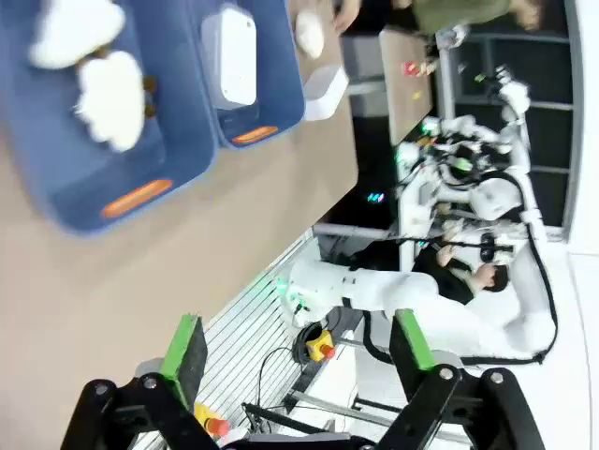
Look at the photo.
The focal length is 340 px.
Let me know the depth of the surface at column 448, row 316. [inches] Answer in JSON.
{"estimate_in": 28.5}

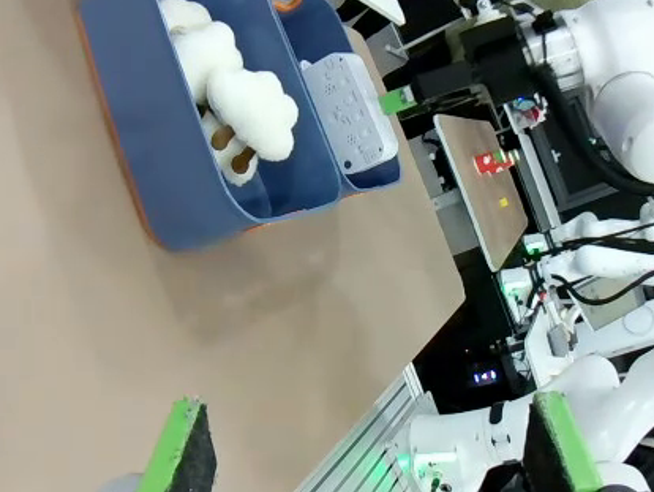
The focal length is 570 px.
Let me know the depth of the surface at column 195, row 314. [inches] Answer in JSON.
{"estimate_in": 18.9}

